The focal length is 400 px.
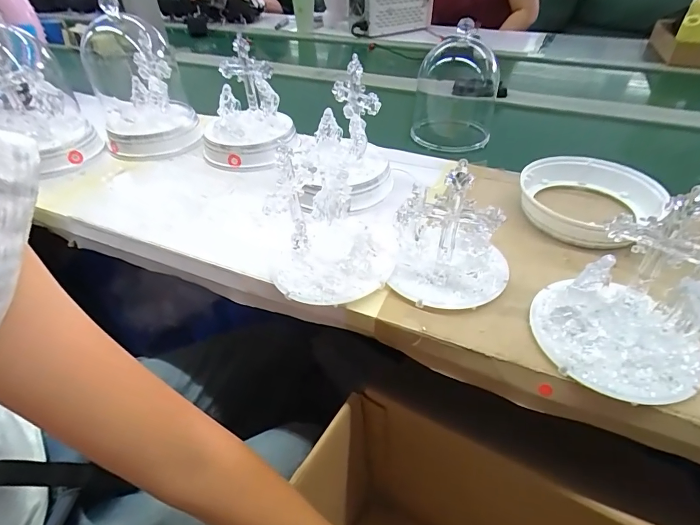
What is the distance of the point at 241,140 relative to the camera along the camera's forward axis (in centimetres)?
59.7

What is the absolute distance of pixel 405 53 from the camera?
110.7cm

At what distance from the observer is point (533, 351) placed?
13.28 inches

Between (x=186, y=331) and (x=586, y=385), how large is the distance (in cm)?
77.2

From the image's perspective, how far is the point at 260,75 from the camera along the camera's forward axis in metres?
0.60

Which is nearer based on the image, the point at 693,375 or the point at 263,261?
the point at 693,375

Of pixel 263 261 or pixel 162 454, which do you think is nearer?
pixel 162 454

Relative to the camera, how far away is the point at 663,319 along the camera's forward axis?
32.5 cm

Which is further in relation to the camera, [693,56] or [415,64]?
[415,64]

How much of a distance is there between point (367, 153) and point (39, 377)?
442 mm

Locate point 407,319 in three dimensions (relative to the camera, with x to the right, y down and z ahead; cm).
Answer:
(5.3, 5.3, 36.7)

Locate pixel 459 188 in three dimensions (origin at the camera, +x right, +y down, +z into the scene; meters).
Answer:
(0.091, -0.061, 0.327)

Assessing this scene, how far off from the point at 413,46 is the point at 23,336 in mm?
1172

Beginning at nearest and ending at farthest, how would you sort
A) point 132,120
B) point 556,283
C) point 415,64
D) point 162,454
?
point 162,454
point 556,283
point 132,120
point 415,64

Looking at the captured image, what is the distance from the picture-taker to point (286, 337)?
2.913ft

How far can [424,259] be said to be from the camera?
39.4 centimetres

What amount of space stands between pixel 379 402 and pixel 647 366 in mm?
256

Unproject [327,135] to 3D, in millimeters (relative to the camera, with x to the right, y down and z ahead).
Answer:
(-32, -179, 560)

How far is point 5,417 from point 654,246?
0.66m

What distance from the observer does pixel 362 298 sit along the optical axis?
38.5 cm

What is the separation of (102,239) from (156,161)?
196mm

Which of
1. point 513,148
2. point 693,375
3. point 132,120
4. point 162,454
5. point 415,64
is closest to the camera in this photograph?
point 162,454

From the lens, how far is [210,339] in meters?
0.87
